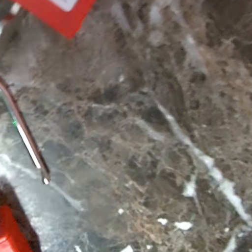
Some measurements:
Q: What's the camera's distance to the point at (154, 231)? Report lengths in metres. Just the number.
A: 0.181
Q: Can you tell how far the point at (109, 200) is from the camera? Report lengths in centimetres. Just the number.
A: 16.4
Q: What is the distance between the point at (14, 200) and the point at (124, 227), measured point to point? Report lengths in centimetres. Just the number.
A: 5.7
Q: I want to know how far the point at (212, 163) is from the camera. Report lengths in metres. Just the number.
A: 0.176
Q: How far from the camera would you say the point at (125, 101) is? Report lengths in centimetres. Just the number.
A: 14.7
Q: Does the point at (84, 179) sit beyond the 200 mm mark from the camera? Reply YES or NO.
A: NO
